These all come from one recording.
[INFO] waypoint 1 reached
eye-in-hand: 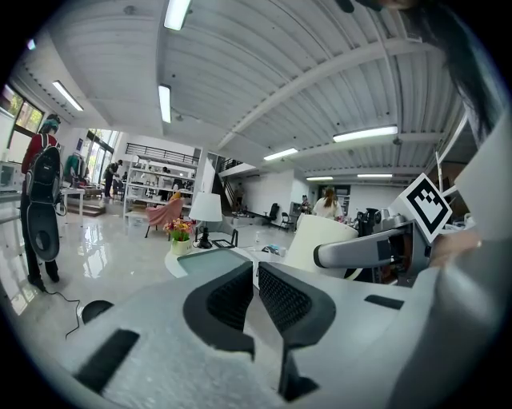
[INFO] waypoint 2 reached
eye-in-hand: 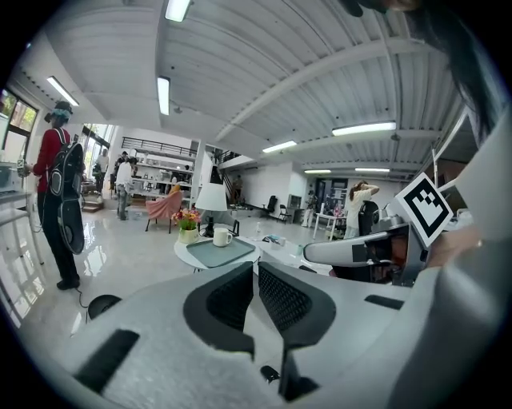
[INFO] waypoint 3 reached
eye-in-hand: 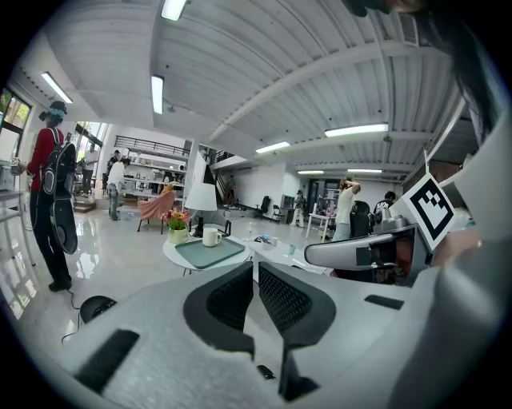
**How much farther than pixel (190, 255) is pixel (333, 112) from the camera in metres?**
1.32m.

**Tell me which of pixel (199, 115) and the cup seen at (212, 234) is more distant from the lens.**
Pixel (199, 115).

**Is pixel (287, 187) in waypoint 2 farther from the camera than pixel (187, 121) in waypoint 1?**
Yes.

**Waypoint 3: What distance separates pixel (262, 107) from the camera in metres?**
2.16m.

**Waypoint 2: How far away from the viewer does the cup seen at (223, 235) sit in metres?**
0.65m.

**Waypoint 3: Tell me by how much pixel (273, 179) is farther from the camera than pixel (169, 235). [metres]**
4.98m.

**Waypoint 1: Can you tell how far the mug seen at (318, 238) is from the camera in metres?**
0.13m.

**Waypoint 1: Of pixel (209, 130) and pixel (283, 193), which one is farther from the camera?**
Pixel (283, 193).

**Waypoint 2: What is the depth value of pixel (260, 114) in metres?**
2.46m.

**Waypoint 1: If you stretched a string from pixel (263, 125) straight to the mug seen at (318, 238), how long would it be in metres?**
3.18m.

